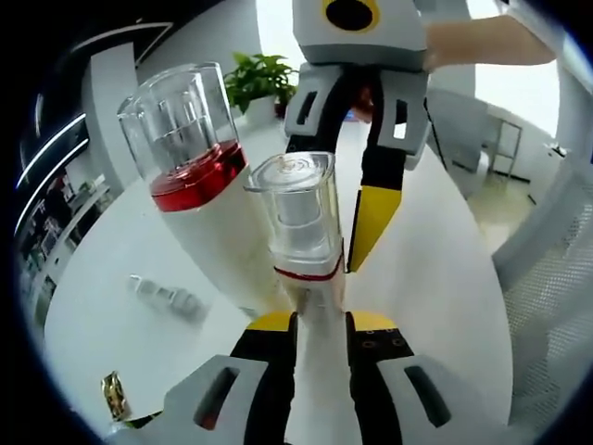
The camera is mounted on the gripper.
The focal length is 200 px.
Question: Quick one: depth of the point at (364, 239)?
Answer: ~9.7 cm

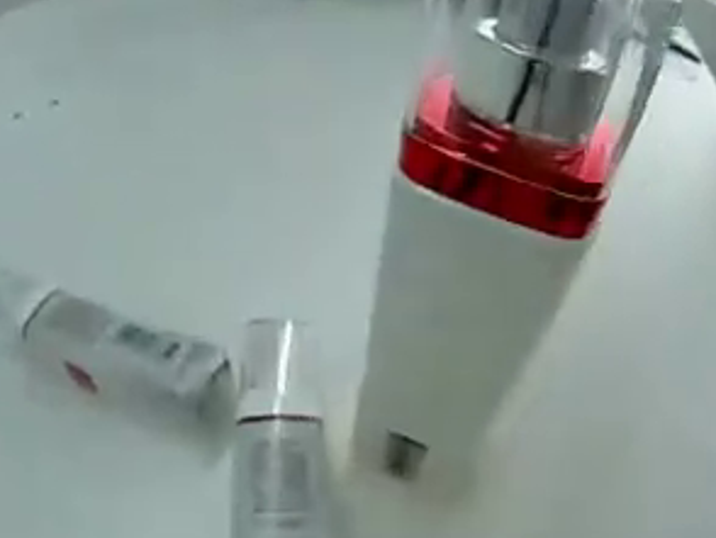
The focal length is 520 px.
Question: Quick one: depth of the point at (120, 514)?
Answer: ~14.8 cm

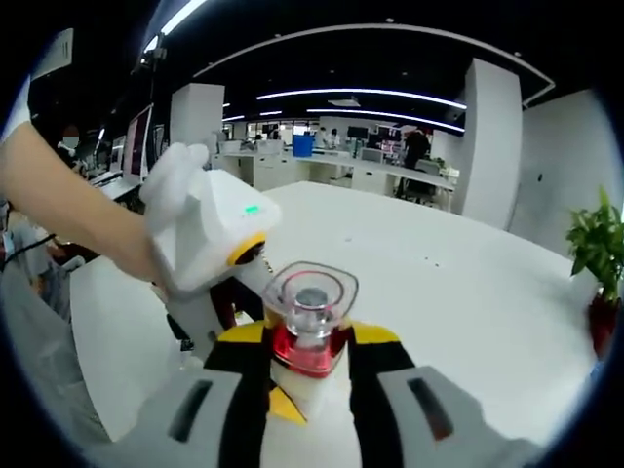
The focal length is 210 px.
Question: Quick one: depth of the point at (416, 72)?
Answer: ~247.0 cm

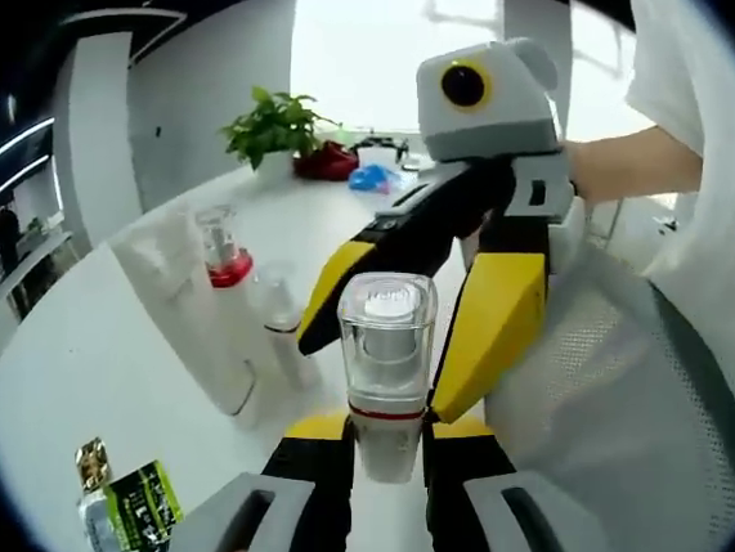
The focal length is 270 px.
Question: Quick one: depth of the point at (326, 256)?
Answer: ~44.8 cm

